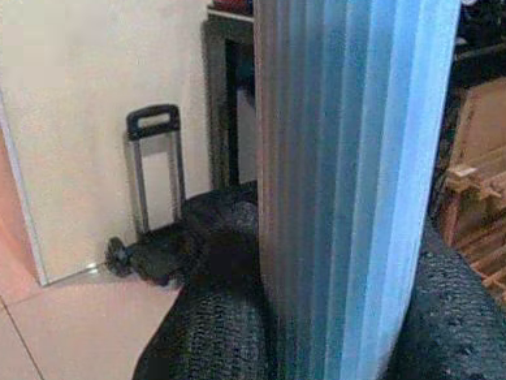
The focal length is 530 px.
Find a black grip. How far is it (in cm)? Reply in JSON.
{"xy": [135, 119], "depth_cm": 132.0}
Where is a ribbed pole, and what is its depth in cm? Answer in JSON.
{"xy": [346, 149], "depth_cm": 5.8}
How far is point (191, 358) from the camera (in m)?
0.065
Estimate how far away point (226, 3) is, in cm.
132.2
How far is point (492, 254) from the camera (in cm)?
105.4
